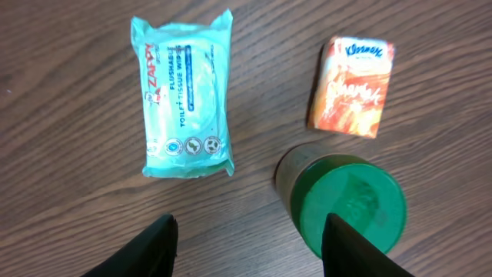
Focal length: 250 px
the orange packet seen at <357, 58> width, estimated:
5 cm
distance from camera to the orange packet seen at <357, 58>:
19 cm
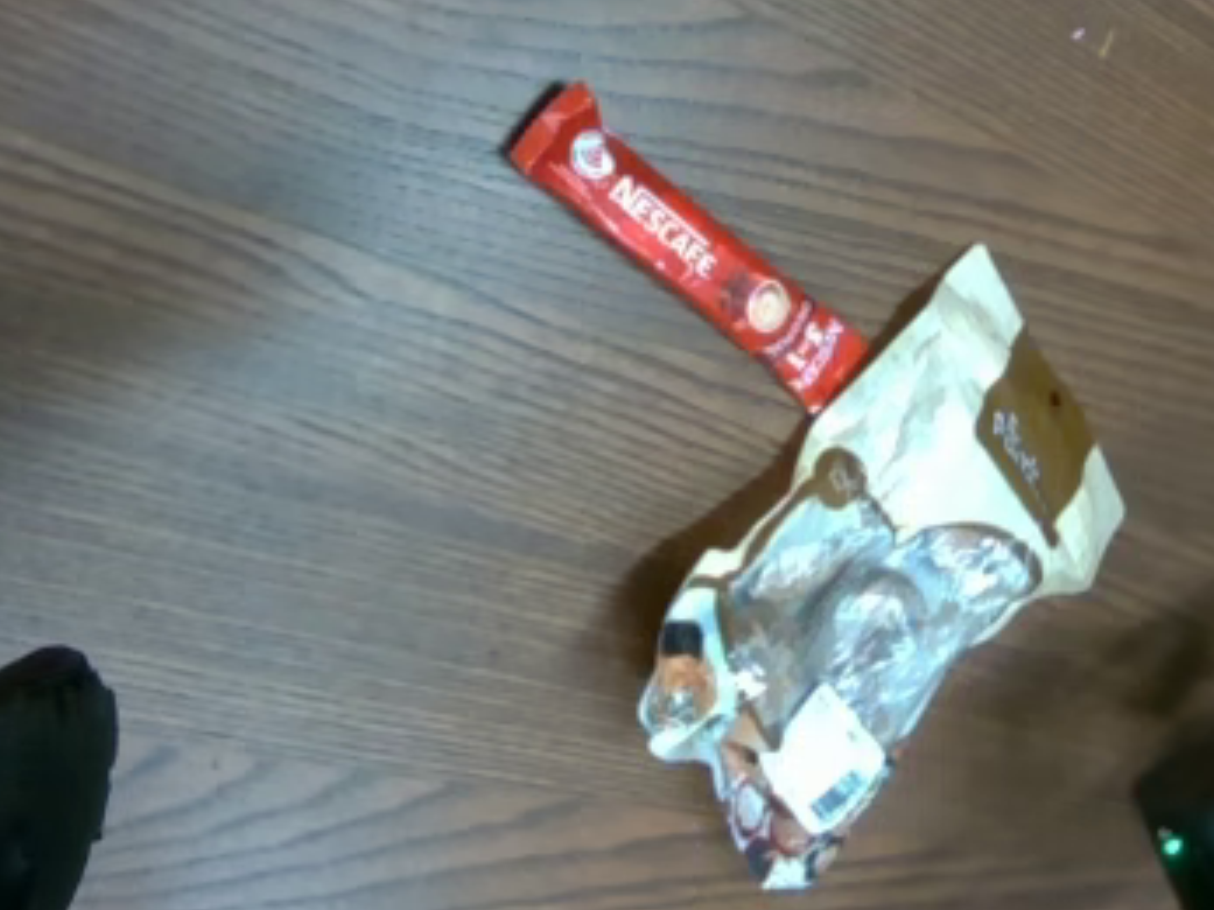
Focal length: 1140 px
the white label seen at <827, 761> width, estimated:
4 cm
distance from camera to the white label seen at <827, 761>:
42 cm
